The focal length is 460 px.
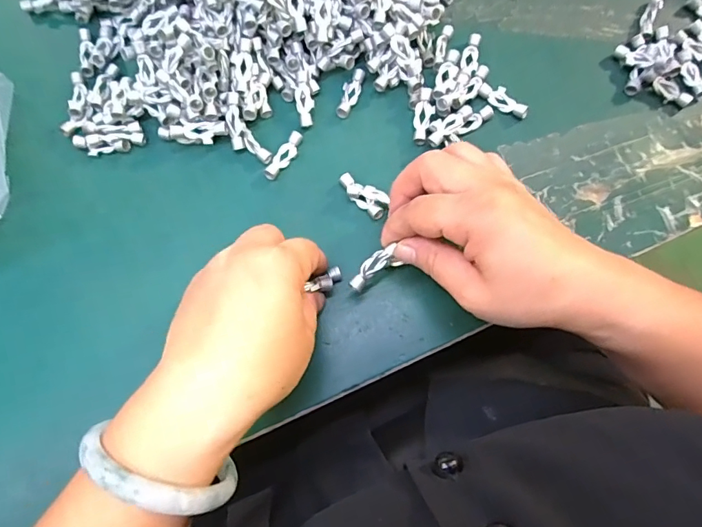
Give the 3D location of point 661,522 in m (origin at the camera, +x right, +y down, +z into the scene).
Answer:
(0.097, 0.081, 0.142)

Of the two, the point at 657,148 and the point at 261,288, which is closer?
the point at 261,288

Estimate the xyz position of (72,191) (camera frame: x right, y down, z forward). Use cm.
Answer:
(-19.5, -5.0, 32.3)

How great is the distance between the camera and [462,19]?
34.6 centimetres

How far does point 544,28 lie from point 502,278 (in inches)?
8.94

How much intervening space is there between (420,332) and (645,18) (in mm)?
287

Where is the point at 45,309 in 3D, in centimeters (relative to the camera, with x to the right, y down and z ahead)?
(-19.8, 3.0, 30.0)

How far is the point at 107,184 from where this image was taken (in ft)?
1.06

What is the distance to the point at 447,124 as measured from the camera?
1.020 ft

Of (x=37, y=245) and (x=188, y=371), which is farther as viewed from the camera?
(x=37, y=245)

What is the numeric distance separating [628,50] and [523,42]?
7.3 centimetres

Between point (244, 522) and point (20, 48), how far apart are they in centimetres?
38.1

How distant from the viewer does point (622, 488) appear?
155 mm

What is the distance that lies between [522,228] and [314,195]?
5.84 inches

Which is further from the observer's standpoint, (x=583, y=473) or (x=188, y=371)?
(x=188, y=371)

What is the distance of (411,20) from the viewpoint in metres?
0.32

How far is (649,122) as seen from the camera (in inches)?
12.57

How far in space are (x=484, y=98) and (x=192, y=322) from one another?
24.8cm

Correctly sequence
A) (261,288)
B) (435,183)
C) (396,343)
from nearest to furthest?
(261,288) → (435,183) → (396,343)

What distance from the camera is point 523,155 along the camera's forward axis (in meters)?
0.32

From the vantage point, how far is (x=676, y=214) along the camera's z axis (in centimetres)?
30.1

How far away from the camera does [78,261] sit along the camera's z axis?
308 millimetres

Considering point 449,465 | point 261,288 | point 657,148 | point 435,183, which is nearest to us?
point 449,465
